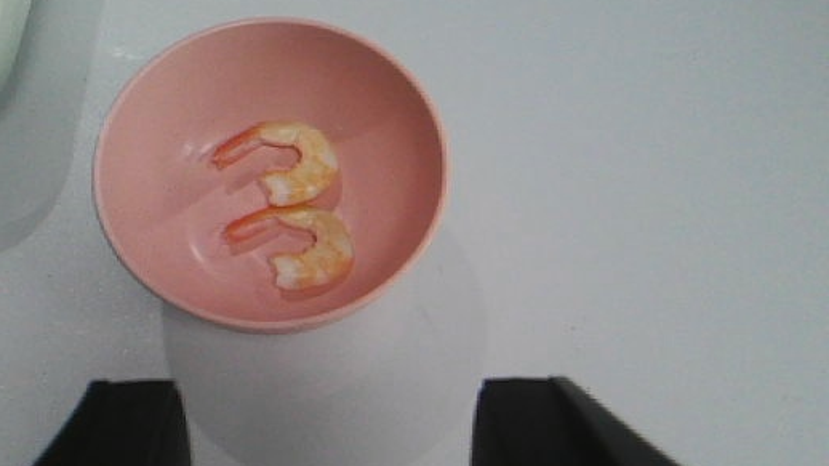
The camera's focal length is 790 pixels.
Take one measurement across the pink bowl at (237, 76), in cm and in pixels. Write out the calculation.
Physical span: about 13.3 cm
Edges: (95, 175), (445, 175)
Span in the image = 445 - 95 = 350 px
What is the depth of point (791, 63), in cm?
39.3
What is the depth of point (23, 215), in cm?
35.5
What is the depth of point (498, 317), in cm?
33.8
